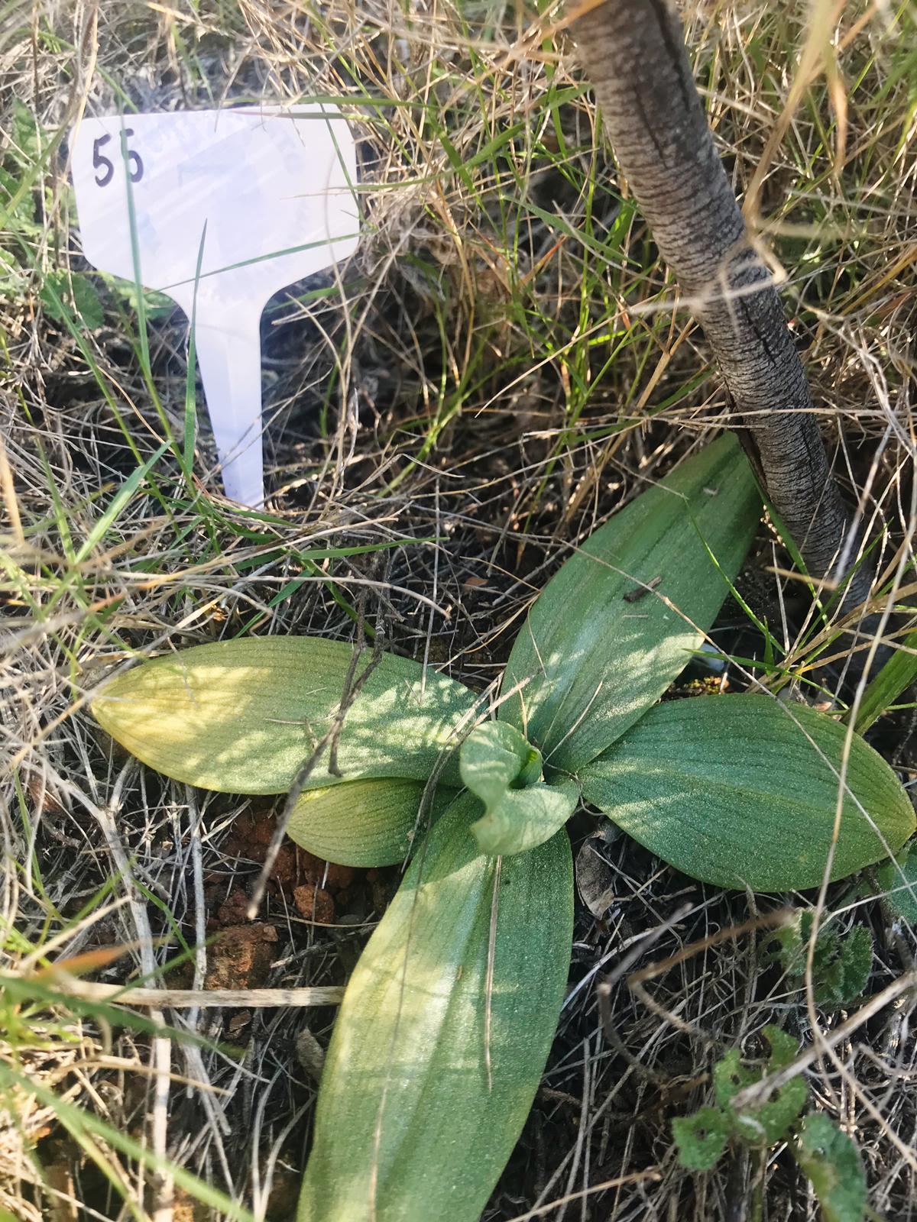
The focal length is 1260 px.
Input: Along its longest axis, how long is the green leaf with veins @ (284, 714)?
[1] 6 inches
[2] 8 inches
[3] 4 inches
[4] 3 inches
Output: 4
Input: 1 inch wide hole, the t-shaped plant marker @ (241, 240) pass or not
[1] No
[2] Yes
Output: 1
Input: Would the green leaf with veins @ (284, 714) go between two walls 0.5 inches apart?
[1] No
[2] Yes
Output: 1
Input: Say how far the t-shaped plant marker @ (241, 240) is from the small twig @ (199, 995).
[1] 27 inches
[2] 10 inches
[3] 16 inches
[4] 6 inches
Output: 4
